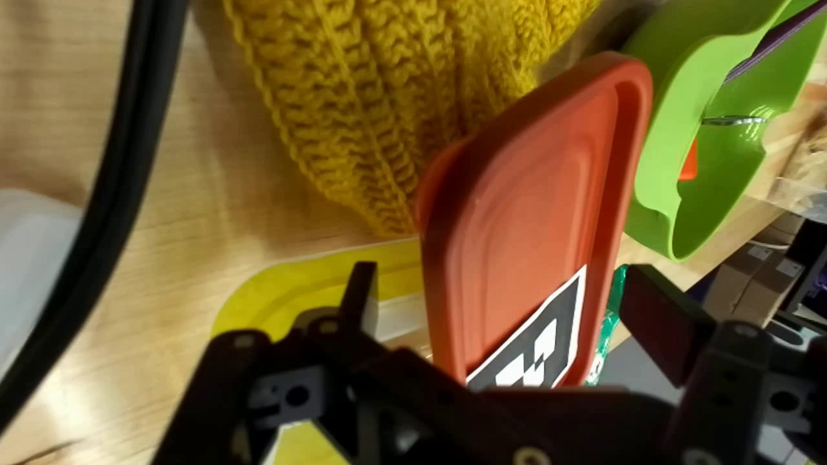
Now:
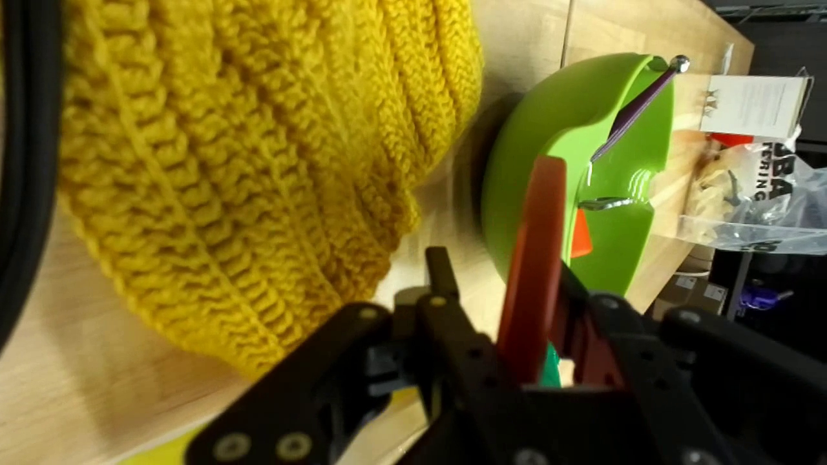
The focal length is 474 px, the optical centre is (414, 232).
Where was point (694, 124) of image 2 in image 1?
[820, 77]
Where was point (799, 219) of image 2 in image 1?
out of view
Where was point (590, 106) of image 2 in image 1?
[742, 14]
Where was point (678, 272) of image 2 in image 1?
[753, 241]
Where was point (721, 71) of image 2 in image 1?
out of view
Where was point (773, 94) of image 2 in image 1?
out of view
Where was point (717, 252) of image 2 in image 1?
[806, 224]
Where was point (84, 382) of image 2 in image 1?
[255, 197]
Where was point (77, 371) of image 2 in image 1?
[252, 186]
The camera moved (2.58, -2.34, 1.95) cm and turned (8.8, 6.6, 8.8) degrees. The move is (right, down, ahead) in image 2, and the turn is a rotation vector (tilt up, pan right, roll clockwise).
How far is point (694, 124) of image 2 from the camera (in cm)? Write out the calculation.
In image 1: (820, 77)
Lens distortion: small
Without the rotation = (820, 77) rotated by (-8.8, -6.6, -8.8) degrees = (700, 115)
Shift in y = 115 − 124 = -9 px, too small to triangulate
Depth by eye ≈ 96.6 cm
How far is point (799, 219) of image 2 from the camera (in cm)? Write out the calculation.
In image 1: out of view, so can't triangulate
Depth by eye ≈ 107.8 cm
